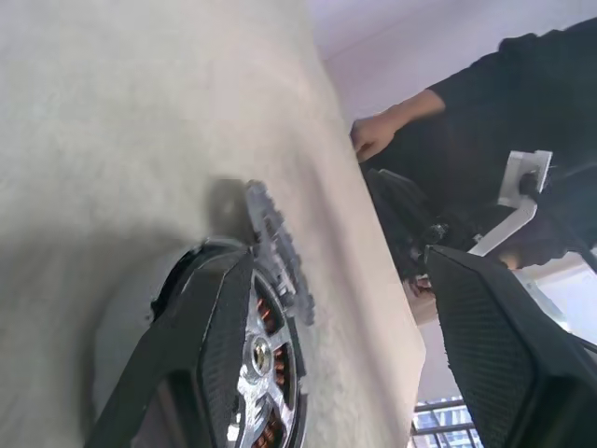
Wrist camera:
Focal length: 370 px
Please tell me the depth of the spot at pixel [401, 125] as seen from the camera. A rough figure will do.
84 cm

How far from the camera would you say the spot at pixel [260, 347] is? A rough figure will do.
14 cm

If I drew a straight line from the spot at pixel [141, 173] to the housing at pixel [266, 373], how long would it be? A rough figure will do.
9 cm

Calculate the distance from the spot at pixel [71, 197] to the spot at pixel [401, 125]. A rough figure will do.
82 cm

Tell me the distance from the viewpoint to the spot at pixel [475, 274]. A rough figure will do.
8 cm

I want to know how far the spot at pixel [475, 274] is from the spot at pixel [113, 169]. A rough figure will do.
12 cm

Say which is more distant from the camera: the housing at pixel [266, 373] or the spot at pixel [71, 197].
The housing at pixel [266, 373]

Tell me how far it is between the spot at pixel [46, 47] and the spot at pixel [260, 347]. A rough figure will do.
13 cm

